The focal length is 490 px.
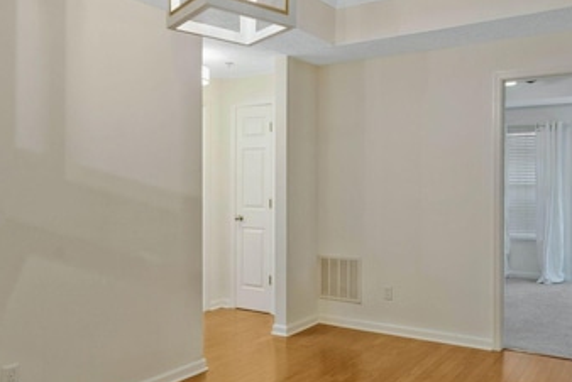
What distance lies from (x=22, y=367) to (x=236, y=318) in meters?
2.50

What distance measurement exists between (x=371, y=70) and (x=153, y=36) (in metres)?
1.89

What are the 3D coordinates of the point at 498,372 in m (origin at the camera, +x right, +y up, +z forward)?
(1.47, -1.26, 3.17)

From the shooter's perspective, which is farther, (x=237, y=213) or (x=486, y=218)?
(x=237, y=213)

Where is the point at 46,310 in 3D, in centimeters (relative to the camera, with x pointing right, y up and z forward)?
(-121, -63, 283)

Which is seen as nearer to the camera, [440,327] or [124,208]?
[124,208]

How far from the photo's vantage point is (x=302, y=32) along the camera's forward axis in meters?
3.69

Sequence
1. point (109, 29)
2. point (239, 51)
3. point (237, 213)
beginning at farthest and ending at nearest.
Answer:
point (237, 213) → point (239, 51) → point (109, 29)

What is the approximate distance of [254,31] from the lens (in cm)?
207

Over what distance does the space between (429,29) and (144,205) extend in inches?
90.5

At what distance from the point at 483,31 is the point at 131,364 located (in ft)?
10.6

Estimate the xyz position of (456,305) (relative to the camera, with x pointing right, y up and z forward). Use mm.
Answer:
(1405, -941, 3834)

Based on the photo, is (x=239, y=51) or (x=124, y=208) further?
(x=239, y=51)

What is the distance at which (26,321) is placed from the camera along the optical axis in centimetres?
276

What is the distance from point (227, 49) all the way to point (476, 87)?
2.15 m

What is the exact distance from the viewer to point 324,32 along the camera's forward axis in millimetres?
3846

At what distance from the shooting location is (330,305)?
4619 millimetres

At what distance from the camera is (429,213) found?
400 cm

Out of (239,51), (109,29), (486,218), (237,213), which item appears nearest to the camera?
(109,29)

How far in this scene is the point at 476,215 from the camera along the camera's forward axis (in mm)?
3725

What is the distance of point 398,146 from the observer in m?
4.18

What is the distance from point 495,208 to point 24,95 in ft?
10.2

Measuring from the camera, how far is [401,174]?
4.16 metres
